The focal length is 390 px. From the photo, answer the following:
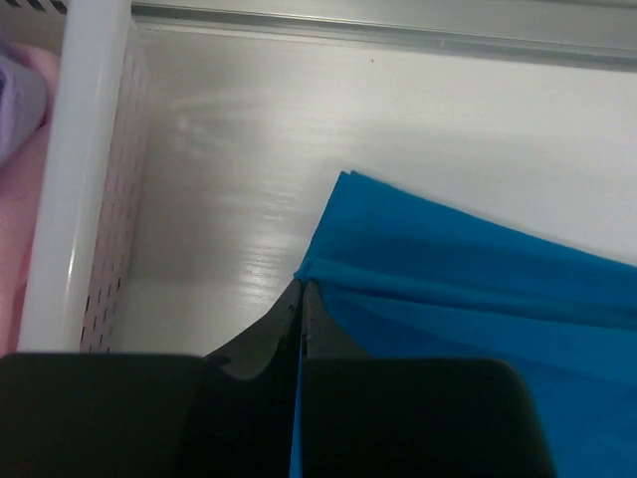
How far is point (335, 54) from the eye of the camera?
0.189 m

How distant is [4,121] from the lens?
0.279 feet

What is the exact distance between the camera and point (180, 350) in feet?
0.633

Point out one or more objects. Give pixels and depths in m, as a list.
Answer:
- white basket (85, 169): 0.088 m

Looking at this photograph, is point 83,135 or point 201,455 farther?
point 83,135

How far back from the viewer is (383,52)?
0.189 metres

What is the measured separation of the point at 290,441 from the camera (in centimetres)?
6.1

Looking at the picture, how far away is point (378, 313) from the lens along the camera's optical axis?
185 millimetres

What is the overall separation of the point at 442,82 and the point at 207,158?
12.0 cm

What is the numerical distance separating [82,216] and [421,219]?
0.460 feet

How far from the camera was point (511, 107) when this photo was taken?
18.8 centimetres

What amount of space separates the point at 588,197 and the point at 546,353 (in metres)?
0.078

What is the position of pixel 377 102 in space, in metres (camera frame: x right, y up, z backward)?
(0.029, 0.068, -0.189)

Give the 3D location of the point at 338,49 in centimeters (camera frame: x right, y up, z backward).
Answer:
(1.0, 9.4, -18.9)

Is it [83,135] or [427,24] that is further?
[427,24]

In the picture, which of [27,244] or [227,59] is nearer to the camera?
[27,244]

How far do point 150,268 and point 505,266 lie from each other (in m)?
0.171

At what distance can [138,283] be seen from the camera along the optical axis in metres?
0.192
